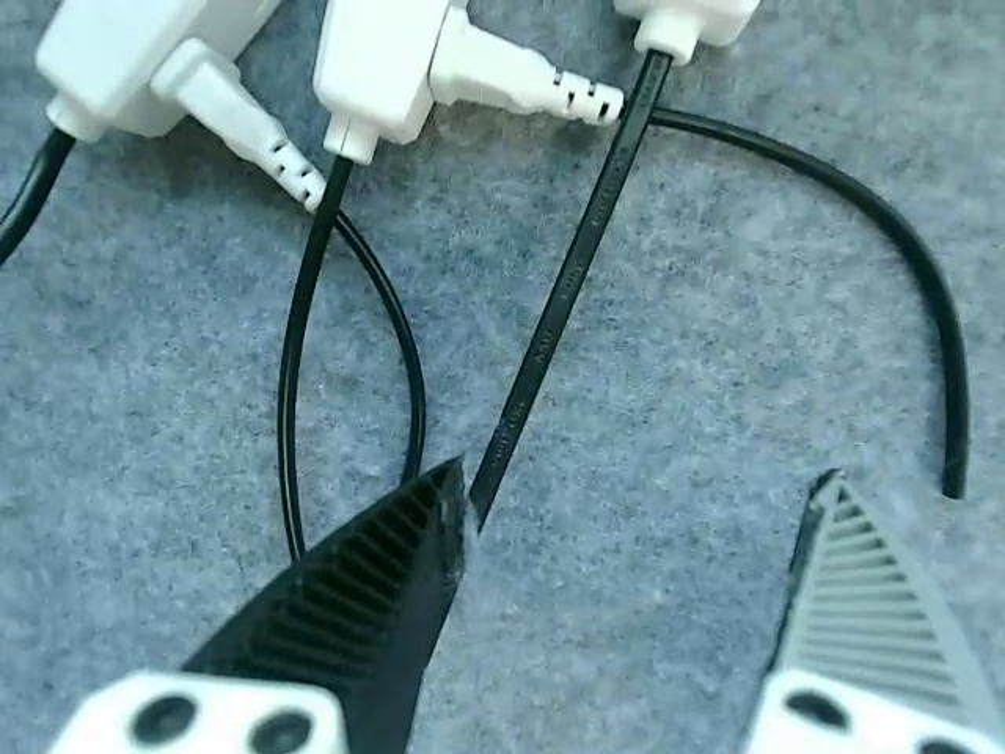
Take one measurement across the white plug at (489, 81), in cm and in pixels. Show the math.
Actual span ≈ 5.4 cm
Edge pixels: (314, 81), (589, 81)
Span in the image = 589 - 314 = 275 px
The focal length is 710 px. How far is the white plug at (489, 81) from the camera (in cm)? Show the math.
Depth = focal length × actual span / span in the image = 710 × 5.4 / 275 = 13.9 cm
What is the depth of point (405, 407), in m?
0.17
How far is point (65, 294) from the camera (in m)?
0.17
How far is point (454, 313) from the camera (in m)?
0.16
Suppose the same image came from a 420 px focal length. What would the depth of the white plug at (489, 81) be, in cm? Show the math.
Depth = focal length × actual span / span in the image = 420 × 5.4 / 275 = 8.2 cm
